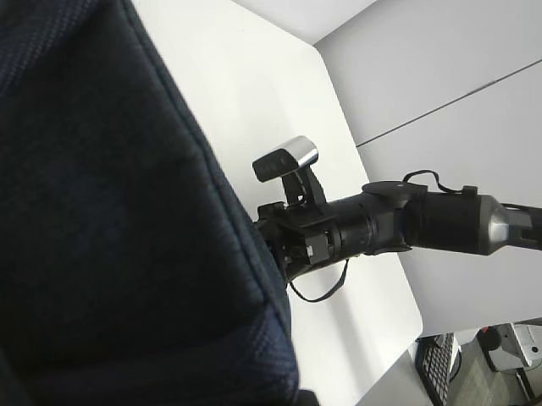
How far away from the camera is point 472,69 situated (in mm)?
741

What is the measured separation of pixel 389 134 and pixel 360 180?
116mm

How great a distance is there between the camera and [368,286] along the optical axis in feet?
2.16

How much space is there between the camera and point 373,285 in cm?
67.3

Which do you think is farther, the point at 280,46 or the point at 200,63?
the point at 280,46

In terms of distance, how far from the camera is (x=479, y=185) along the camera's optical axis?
0.75m

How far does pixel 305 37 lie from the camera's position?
86.5cm

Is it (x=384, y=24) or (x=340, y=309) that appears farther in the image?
(x=384, y=24)

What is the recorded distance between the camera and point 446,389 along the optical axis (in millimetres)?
1044

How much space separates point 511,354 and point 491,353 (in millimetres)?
131

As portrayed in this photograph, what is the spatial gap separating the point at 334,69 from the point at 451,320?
1.814 ft

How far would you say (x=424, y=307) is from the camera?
82.4 cm

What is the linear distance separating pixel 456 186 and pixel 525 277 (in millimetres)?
189

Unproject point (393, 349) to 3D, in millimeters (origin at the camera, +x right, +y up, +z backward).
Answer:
(187, -246, -641)

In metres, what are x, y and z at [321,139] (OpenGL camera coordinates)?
(0.088, 0.086, -0.730)

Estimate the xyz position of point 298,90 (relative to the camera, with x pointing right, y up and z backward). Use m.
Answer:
(0.048, 0.172, -0.732)

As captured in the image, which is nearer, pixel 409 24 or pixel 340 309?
pixel 340 309

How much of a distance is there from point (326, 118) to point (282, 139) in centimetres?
20.2

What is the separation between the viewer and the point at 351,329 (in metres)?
0.57

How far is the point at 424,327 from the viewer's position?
82.8 centimetres

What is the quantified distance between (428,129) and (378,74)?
0.15 m
